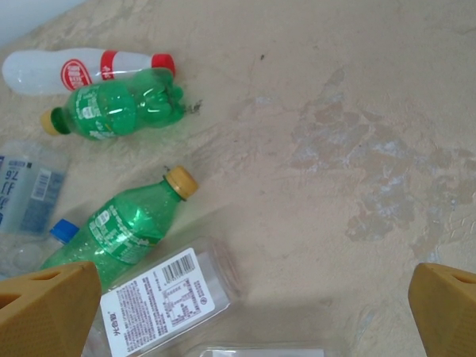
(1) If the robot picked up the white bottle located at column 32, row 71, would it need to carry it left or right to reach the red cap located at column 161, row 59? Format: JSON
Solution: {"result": "right"}
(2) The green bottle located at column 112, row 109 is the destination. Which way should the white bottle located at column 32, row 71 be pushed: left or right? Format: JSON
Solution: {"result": "right"}
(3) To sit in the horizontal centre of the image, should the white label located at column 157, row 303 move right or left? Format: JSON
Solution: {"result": "right"}
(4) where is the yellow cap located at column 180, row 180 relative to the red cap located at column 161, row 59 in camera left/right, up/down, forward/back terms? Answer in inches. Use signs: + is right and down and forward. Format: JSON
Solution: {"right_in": 1.5, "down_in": 5.2, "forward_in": -2.9}
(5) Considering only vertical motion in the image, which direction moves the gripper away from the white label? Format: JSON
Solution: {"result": "up"}
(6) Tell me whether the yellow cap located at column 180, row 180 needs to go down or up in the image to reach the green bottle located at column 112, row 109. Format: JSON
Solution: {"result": "up"}
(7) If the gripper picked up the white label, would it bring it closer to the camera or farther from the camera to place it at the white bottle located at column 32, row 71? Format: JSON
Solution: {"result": "farther"}
